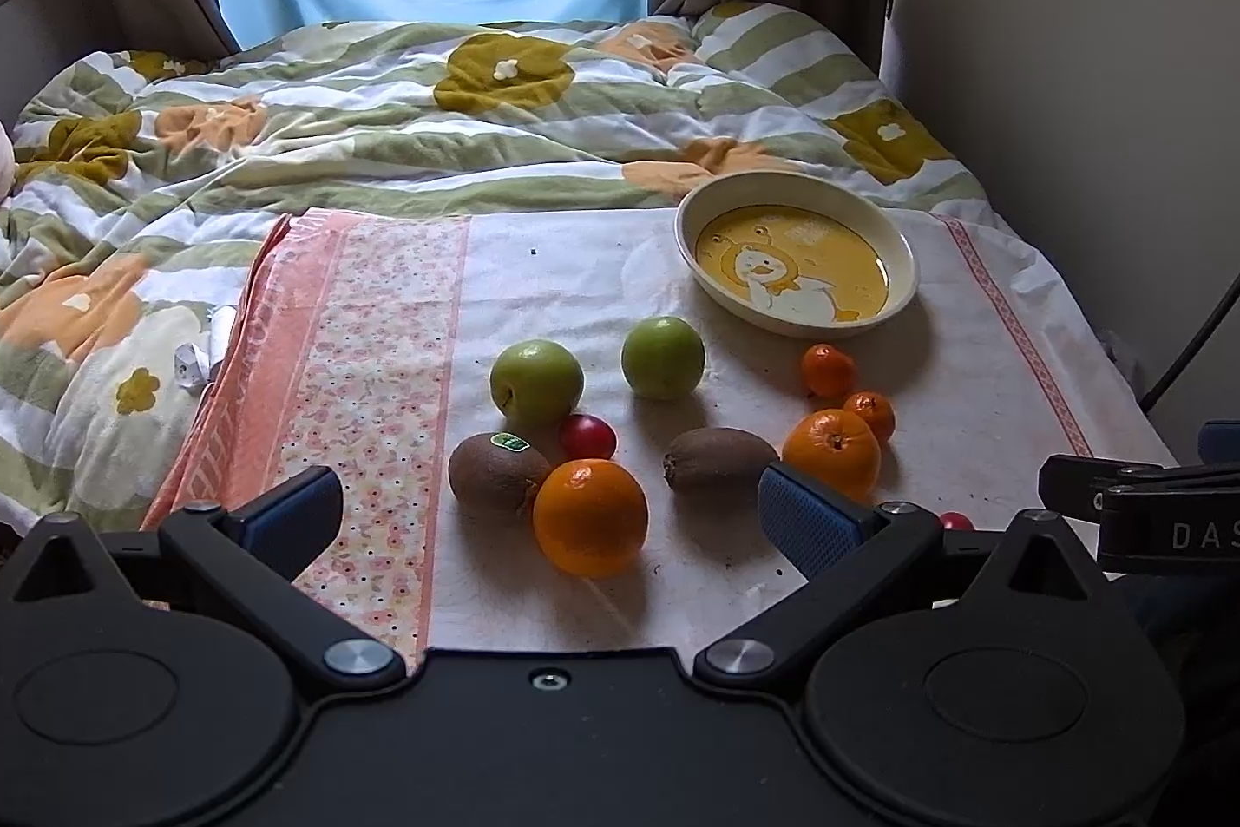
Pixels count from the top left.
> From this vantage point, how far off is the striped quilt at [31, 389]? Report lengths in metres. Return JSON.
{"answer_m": 0.644}
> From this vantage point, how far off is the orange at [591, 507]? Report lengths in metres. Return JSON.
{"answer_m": 0.306}
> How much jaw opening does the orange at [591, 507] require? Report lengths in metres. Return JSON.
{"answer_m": 0.059}
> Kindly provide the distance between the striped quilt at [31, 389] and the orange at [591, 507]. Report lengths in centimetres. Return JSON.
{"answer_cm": 77.5}
